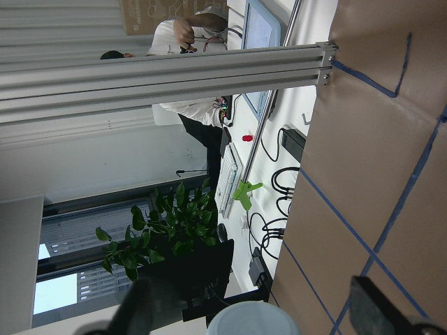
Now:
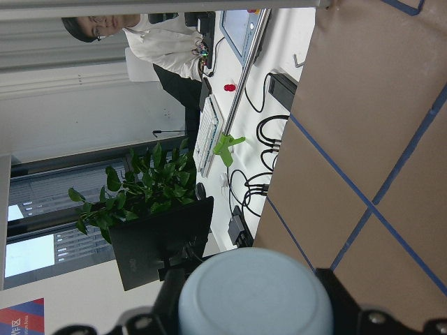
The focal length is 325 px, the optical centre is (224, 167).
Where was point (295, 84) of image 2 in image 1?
[304, 139]
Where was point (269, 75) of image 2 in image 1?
[281, 130]
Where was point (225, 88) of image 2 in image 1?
[243, 139]
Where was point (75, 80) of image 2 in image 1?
[105, 125]
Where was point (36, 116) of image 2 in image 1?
[68, 159]
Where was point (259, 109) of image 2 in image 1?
[274, 159]
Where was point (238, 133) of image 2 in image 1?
[256, 179]
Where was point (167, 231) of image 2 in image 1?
[191, 272]
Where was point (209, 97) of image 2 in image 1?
[229, 145]
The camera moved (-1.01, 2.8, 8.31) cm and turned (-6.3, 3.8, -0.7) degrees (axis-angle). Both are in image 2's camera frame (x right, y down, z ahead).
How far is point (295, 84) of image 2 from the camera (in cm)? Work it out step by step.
In image 1: (304, 139)
Lens distortion: small
Without the rotation = (304, 139) rotated by (6.3, -3.8, 0.7) degrees = (283, 104)
Disparity in y = 104 − 84 = 20 px
Pixels from centre = 104 − 167 = -63 px
Depth = (focal length × move down − pixels from centre × move ahead) / disparity = (325 × 2.8 − (-63) × 8.31) / 20 = (910 − (-523.53)) / 20 = 1433.53 / 20 = 71.7 cm
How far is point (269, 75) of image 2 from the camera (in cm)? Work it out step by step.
In image 1: (281, 130)
Lens distortion: small
Without the rotation = (281, 130) rotated by (6.3, -3.8, 0.7) degrees = (261, 94)
Disparity in y = 94 − 75 = 19 px
Pixels from centre = 94 − 167 = -73 px
Depth = (focal length × move down − pixels from centre × move ahead) / disparity = (325 × 2.8 − (-73) × 8.31) / 19 = (910 − (-606.63)) / 19 = 1516.63 / 19 = 79.8 cm
